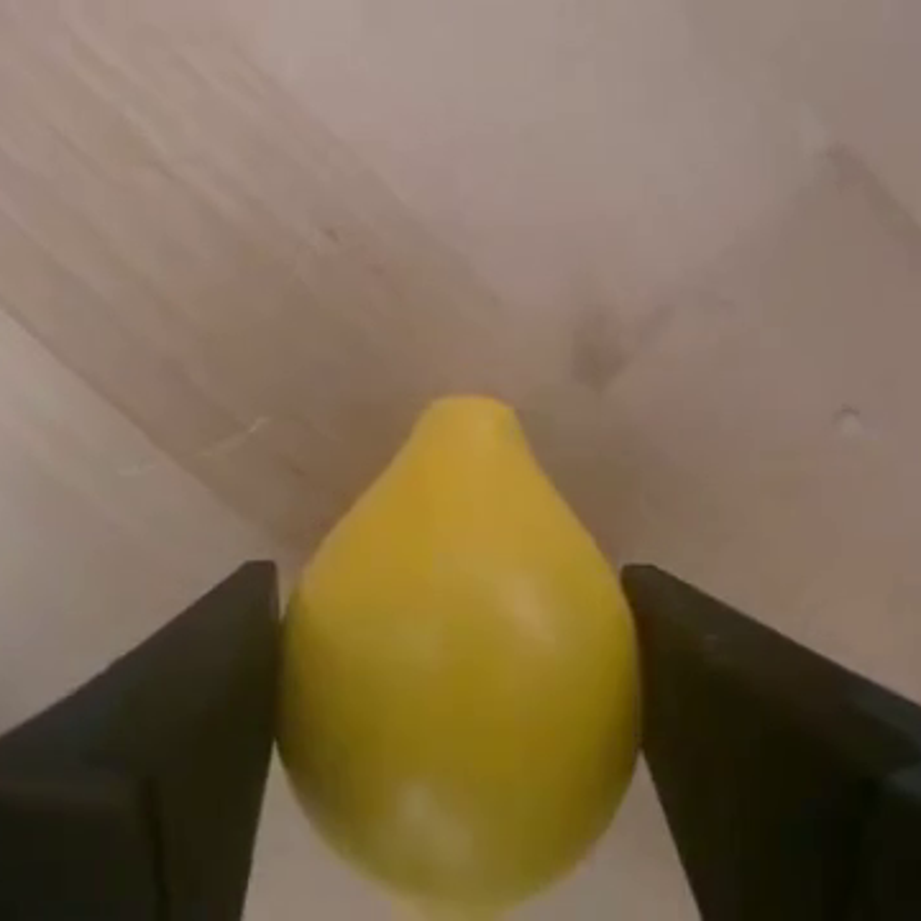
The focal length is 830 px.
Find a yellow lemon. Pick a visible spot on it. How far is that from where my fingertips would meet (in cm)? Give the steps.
Where the fingertips would meet: pixel (469, 595), depth: about 10.9 cm
Yellow lemon: pixel (461, 681), depth: about 8.5 cm
Forward = object depth - fingertip depth = 8.5 - 10.9 = -2.4 cm
Right of the fingertips: about -0.3 cm
Down from the fingertips: about 0.5 cm
Distance = sqrt(forward^2 + right^2 + down^2) = sqrt((-2.4)^2 + (-0.3)^2 + 0.5^2) = 2.5 cm
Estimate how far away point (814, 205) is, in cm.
11.9
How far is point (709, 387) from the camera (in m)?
0.122
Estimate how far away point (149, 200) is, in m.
0.116
